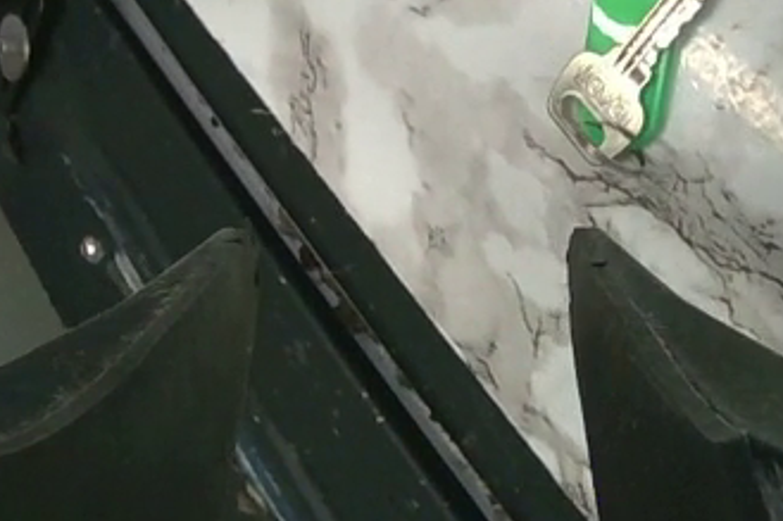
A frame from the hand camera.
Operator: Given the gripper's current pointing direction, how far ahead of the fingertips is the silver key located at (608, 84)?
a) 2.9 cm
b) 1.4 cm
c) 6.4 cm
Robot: c
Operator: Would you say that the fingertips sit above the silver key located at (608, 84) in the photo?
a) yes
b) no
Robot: b
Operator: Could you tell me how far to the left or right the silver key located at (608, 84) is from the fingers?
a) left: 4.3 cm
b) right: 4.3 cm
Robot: b
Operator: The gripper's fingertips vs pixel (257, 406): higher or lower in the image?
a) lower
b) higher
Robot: b
